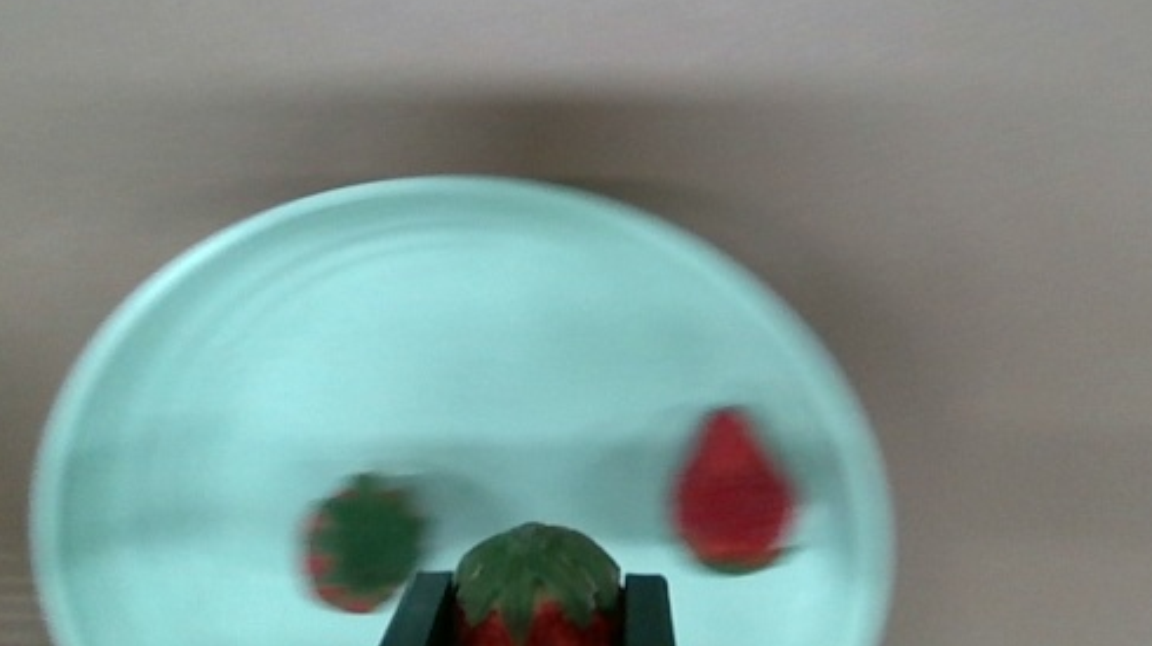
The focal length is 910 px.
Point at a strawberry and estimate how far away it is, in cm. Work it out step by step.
Position in the image: (537, 633)
Endpoints: (457, 629), (621, 636)
Apparent span = √((621 − 457)² + (636 − 629)²) = 164 px
True span ≈ 2.6 cm
Depth = focal length × true span / apparent span = 910 × 2.6 / 164 = 14.4 cm
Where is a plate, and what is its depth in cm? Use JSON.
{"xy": [189, 393], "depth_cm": 21.5}
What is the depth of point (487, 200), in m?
0.194
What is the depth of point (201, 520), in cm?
22.8
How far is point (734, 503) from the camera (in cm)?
21.1
